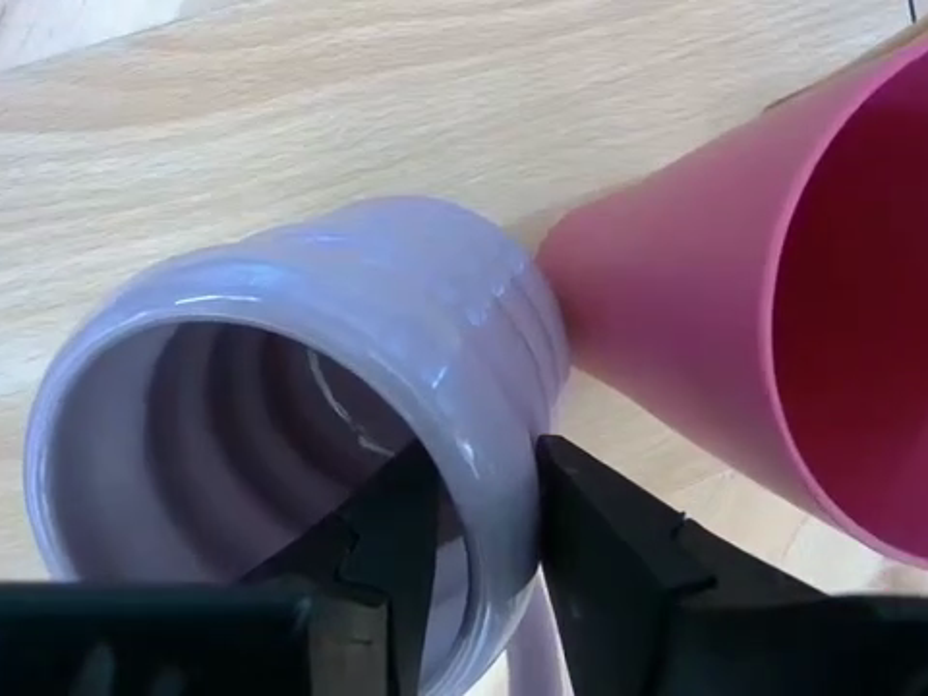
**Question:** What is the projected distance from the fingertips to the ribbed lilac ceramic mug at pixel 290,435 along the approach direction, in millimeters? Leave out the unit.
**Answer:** 37

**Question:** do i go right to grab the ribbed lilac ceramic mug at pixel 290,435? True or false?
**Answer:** false

